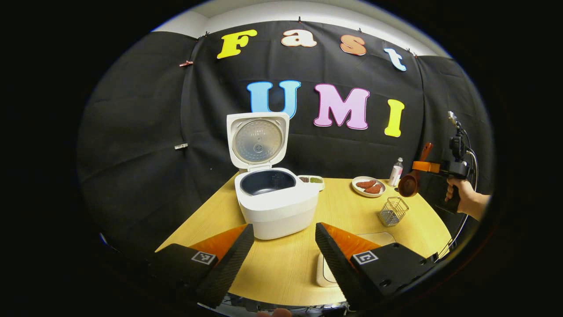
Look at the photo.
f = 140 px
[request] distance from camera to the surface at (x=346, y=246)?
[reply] Approx. 0.090 m.
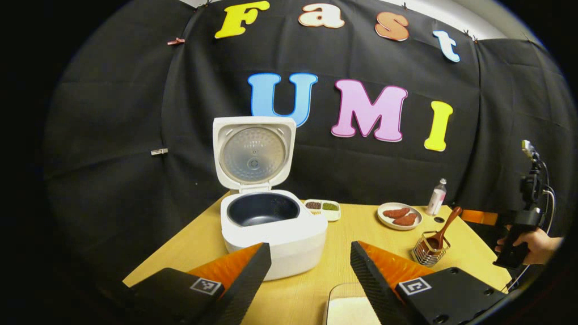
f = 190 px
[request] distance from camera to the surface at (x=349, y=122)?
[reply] Approx. 0.752 m.
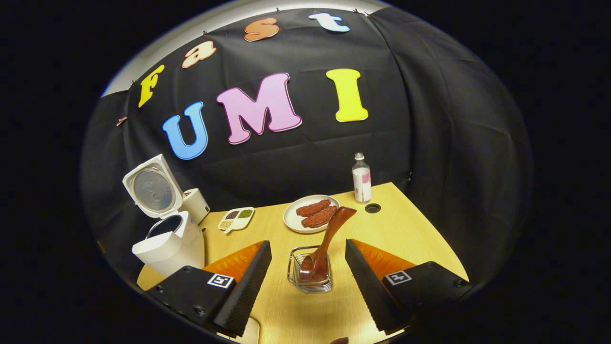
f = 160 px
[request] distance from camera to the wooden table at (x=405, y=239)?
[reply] Approx. 0.299 m.
